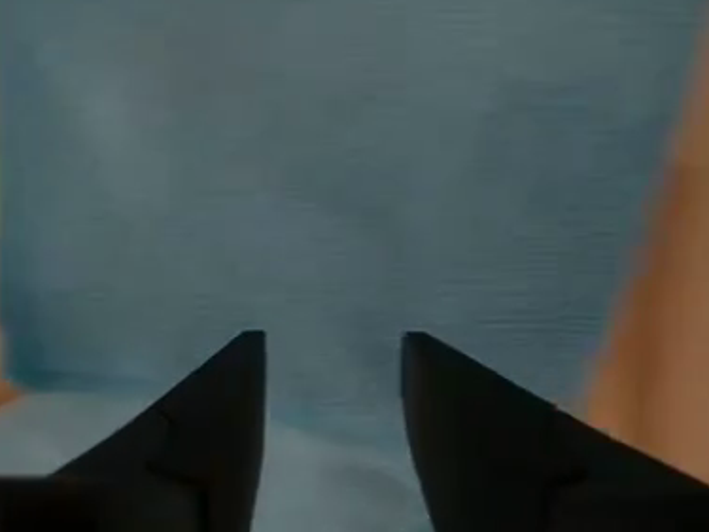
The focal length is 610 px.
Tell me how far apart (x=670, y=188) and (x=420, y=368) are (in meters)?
0.076

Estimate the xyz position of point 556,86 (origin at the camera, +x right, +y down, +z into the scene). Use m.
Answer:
(0.041, -0.037, 0.129)

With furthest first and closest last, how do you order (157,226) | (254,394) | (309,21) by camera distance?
(157,226) > (309,21) > (254,394)

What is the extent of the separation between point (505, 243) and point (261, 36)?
0.071 m

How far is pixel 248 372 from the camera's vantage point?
0.085 meters

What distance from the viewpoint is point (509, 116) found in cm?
13.2

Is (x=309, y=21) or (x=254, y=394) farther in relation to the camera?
(x=309, y=21)

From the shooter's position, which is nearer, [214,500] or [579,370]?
[214,500]

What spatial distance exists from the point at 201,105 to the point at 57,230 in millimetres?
53

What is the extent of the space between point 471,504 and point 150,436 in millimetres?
42

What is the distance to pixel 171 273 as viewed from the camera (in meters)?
0.154

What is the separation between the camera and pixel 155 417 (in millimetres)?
70

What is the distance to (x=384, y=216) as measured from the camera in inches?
5.64

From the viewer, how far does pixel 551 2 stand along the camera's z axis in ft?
0.402

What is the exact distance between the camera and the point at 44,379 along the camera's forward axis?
0.172m

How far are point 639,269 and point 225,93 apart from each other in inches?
3.95

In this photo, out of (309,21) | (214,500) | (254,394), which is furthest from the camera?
(309,21)

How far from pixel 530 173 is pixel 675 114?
29mm

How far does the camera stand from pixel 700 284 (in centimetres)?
14.3

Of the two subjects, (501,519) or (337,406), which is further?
(337,406)

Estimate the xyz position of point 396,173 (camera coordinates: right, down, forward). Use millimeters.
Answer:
(9, -21, 139)

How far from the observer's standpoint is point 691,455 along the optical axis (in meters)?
0.160

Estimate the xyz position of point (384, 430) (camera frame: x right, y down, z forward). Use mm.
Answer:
(7, 41, 154)
